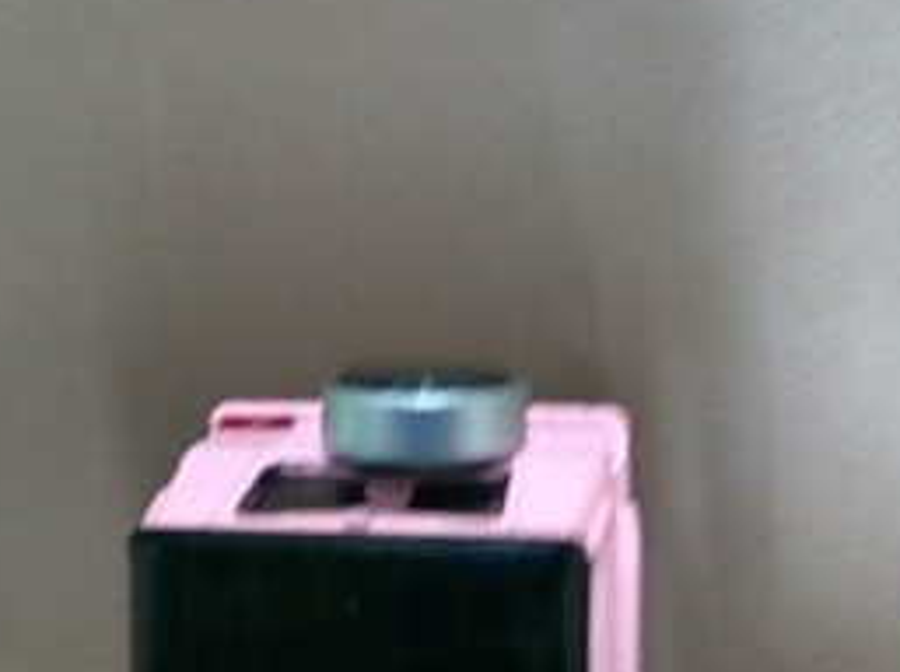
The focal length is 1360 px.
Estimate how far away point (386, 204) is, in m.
0.165
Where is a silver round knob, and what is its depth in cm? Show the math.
Location: (393, 414)
Edges: (323, 420), (523, 420)
Apparent size = 523 - 323 = 200 px
True size ≈ 1.8 cm
Depth = focal length * true size / apparent size = 1360 * 1.8 / 200 = 12.2 cm
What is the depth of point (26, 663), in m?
0.171
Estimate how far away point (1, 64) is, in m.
0.166
